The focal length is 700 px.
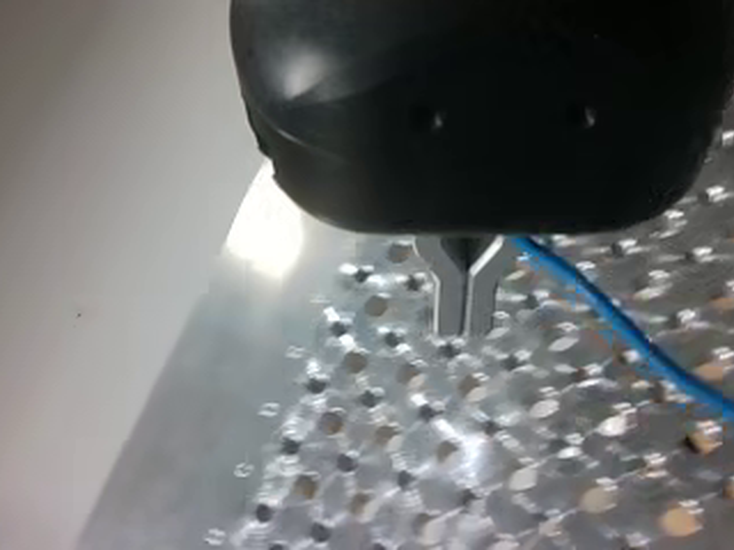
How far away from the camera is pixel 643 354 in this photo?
0.176 metres

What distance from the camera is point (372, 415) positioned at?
19.8 cm

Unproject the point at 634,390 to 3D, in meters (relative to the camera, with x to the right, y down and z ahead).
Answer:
(0.068, 0.029, 0.172)

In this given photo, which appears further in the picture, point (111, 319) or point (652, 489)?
point (111, 319)

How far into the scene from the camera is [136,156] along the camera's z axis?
0.307 meters

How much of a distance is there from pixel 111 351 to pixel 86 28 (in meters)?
0.213

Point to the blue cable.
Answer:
(673, 372)

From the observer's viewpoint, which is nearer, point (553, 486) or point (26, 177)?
point (553, 486)

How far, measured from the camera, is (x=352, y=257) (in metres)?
0.229

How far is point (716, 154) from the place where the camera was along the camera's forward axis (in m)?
0.195

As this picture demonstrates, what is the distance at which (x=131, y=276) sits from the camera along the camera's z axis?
0.269m

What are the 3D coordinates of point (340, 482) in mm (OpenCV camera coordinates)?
(-7, 57, 192)

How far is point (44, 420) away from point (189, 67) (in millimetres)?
167

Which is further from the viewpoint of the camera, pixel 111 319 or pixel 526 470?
pixel 111 319

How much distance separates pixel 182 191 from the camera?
282 mm

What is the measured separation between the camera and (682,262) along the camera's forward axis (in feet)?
0.602

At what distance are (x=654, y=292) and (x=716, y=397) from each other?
0.032 metres

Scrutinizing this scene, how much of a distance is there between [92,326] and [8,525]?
0.072m
